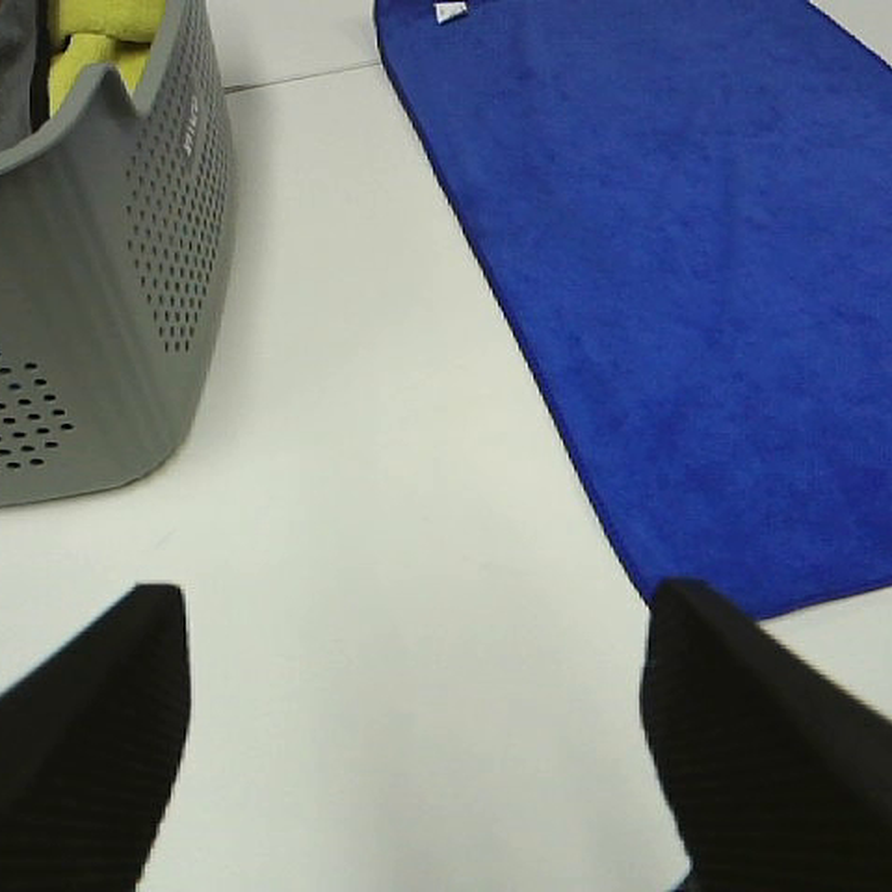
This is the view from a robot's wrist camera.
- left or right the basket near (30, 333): left
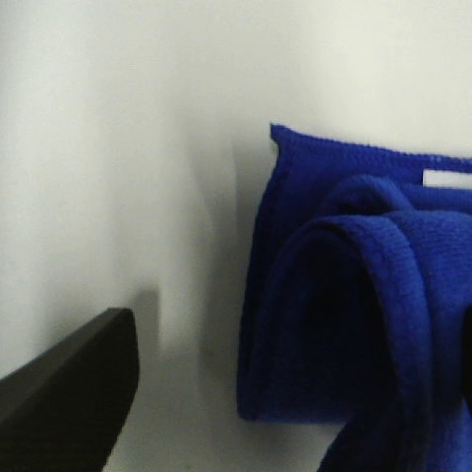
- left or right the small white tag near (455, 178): right
